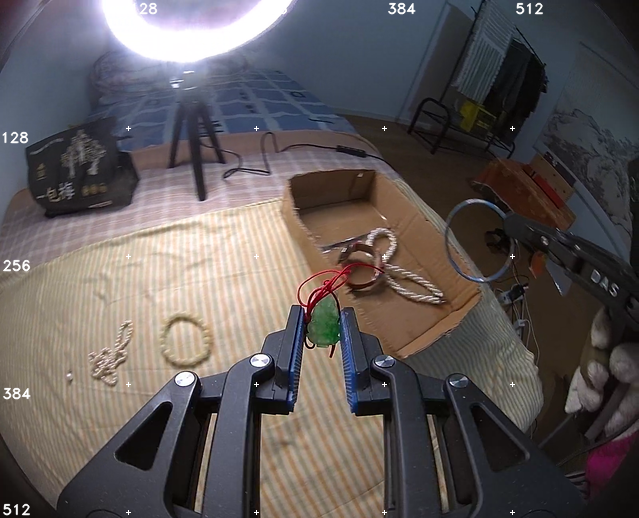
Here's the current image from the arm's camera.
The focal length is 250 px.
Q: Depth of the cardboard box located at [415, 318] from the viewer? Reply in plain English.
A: That's 287mm.
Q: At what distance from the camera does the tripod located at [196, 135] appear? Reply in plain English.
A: 305mm.
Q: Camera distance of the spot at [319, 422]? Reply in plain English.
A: 196mm from the camera.
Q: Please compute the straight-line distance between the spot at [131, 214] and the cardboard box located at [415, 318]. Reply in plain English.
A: Just about 435mm.
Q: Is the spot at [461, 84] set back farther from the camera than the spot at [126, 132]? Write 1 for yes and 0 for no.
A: 1
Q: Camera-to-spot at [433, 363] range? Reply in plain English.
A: Roughly 257mm.
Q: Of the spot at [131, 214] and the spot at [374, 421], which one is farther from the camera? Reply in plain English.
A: The more distant is the spot at [131, 214].
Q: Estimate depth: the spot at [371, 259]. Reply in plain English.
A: I'd say 329mm.
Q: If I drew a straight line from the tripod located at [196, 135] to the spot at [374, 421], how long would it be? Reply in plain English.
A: Roughly 436mm in a straight line.
